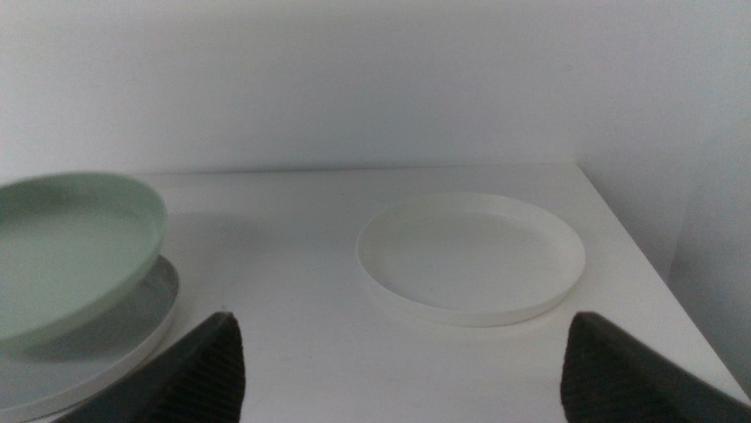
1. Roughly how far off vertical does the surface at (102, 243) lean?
68 deg
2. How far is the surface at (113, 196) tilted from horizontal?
77 deg
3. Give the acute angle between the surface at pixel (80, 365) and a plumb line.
84 deg
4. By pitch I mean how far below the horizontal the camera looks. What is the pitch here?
28 deg
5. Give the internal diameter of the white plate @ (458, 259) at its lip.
17.7 centimeters
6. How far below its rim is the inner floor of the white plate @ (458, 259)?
1.6 centimeters
